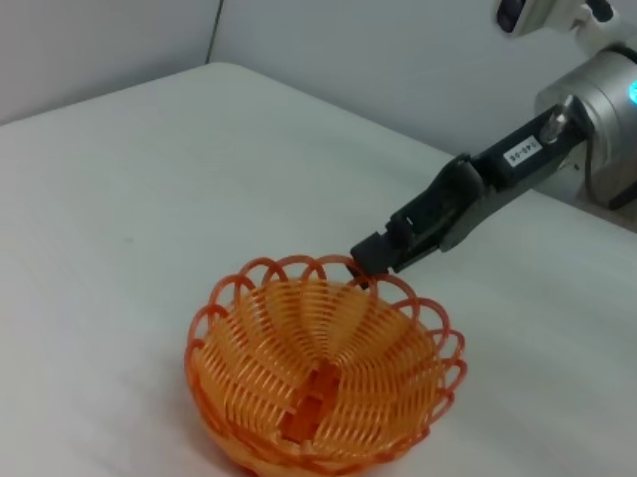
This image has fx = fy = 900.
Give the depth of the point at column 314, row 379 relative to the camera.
453 mm.
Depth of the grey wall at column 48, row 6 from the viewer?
634 mm.
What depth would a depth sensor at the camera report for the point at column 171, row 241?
562 mm.
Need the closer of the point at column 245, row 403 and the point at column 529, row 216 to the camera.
The point at column 245, row 403.
